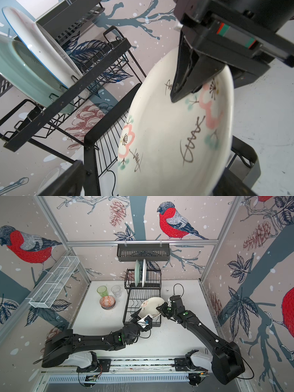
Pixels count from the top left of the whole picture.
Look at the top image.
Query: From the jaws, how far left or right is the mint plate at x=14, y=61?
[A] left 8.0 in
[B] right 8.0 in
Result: [A] left 8.0 in
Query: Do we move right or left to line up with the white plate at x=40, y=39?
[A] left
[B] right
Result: [A] left
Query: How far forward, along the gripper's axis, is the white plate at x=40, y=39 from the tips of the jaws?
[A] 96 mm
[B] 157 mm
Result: [B] 157 mm
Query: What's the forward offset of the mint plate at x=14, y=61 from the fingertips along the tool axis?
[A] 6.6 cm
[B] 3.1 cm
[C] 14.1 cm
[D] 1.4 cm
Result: [C] 14.1 cm
